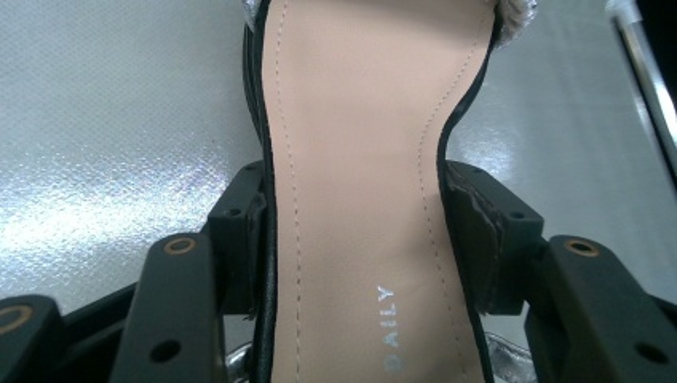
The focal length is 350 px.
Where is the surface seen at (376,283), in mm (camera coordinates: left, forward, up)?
(-10, 85, -23)

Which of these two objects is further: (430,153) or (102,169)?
(102,169)

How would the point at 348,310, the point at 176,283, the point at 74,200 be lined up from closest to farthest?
the point at 176,283 < the point at 348,310 < the point at 74,200

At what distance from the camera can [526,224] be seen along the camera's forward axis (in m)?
0.073

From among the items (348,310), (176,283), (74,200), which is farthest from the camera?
(74,200)

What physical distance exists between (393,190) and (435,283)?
0.026 meters

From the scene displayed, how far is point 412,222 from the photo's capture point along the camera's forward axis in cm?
9.0

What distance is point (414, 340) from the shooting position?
3.18 inches

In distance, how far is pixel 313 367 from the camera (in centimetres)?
7.8

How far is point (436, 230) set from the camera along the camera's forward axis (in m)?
0.090

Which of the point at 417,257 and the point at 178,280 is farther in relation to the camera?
the point at 417,257

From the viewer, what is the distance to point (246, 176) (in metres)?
0.095

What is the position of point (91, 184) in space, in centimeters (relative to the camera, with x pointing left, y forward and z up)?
(9.7, 13.6, 0.3)

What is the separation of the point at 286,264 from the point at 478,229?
0.153ft

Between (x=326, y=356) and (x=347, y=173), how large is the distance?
0.046m

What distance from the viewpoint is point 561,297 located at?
6.1cm

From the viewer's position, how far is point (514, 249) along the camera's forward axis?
74 mm

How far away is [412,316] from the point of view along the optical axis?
8.3 cm

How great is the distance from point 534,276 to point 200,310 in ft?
0.218

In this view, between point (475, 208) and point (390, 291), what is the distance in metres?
0.029

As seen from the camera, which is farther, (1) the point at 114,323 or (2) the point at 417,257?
(2) the point at 417,257

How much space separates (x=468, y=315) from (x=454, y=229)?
21mm

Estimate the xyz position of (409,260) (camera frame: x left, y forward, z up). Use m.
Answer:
(-0.018, 0.087, -0.018)
